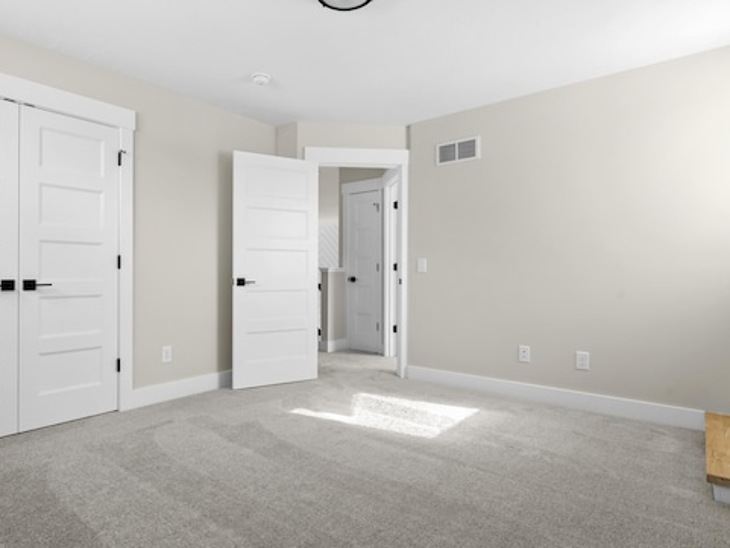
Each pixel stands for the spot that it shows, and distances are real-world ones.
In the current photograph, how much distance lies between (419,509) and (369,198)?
184 inches

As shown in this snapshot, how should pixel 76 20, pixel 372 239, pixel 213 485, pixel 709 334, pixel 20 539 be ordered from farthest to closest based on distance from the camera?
pixel 372 239
pixel 709 334
pixel 76 20
pixel 213 485
pixel 20 539

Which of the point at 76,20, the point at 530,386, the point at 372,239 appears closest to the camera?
the point at 76,20

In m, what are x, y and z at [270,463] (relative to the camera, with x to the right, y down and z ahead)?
(-0.49, 0.98, 2.49)

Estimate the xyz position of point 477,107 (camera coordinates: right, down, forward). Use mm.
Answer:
(931, -1406, 4254)

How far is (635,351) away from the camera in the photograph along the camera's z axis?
11.7ft

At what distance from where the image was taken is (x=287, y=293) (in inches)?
173

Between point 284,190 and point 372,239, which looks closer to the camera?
point 284,190

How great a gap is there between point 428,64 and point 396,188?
1923 millimetres

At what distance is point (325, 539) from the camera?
1.79 metres

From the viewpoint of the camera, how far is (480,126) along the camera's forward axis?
14.0 ft

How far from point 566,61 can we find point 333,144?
203 centimetres

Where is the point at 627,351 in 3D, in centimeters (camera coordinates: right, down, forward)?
(181, 54, 358)

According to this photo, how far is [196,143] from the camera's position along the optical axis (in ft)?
12.9

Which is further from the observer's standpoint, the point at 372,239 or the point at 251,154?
the point at 372,239

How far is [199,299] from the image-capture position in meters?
3.99

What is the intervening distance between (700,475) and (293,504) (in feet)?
6.53

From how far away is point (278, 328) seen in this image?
4.31 m

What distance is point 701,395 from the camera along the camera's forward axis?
10.9 feet

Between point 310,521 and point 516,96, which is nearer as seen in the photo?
point 310,521

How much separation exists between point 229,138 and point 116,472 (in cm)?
290

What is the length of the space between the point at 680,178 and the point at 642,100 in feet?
1.93

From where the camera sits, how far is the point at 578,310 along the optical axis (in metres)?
3.78
